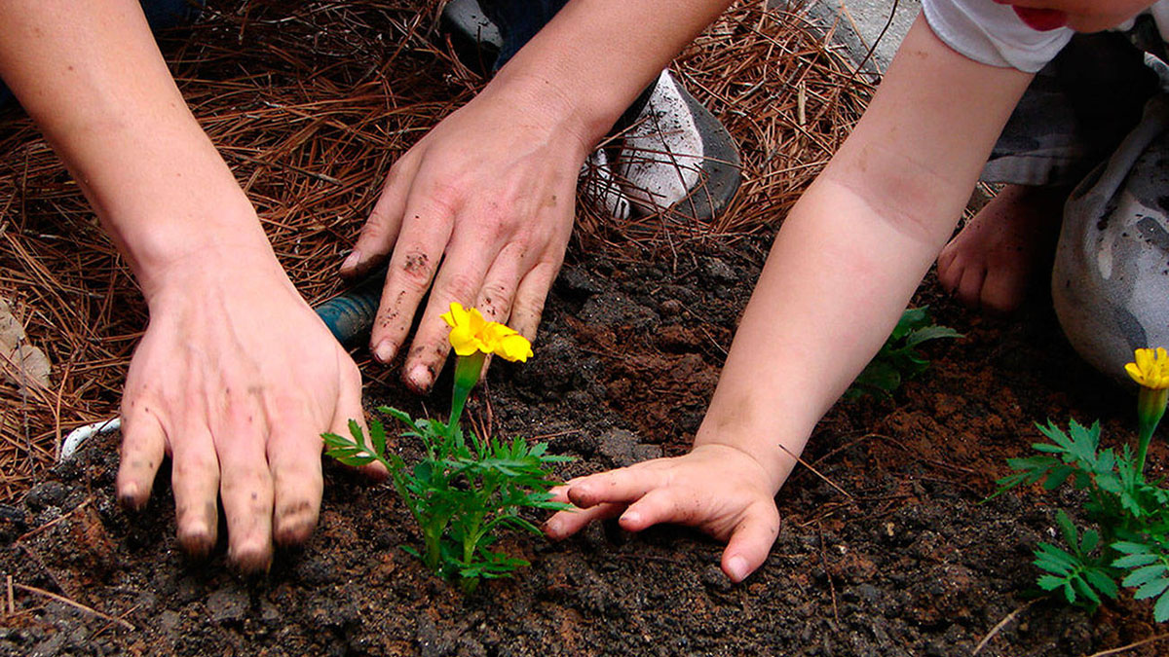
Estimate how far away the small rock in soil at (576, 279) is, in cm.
98.3
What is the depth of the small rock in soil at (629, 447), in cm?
88.4
